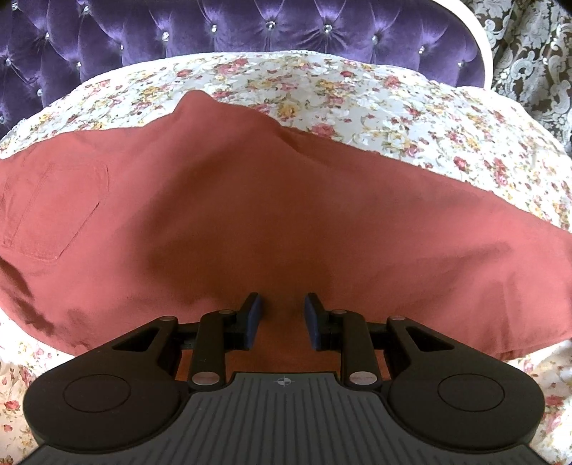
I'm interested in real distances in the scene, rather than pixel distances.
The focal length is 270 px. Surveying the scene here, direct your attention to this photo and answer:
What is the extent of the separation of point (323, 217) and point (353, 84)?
0.258 m

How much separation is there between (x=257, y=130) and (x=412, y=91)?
0.297m

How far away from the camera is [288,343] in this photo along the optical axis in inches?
5.41

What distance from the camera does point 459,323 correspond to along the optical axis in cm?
15.5

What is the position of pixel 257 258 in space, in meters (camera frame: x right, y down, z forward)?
(-0.017, 0.013, 0.174)

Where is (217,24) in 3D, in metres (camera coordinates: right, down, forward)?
(-0.117, -0.379, 0.348)

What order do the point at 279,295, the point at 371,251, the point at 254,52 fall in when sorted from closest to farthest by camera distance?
1. the point at 279,295
2. the point at 371,251
3. the point at 254,52

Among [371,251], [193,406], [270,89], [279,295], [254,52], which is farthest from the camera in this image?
[254,52]

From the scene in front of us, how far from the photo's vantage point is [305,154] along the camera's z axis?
22.6 centimetres

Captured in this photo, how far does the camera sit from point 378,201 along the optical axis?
20.6 centimetres

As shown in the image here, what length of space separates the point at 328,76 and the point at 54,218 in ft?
1.272

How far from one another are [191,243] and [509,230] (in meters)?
0.302

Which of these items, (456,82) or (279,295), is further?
(456,82)

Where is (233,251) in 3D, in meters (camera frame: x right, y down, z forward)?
(-0.033, 0.008, 0.175)

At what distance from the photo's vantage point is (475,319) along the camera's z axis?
15.7cm

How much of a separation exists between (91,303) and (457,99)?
0.592 meters

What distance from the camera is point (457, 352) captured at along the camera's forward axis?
61 millimetres

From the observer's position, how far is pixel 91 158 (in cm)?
21.2

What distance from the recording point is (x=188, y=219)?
0.184m

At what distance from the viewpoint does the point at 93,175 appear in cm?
20.2

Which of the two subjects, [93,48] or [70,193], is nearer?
[70,193]

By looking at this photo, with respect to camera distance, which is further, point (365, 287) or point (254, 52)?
point (254, 52)

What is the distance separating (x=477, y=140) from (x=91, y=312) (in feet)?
1.573
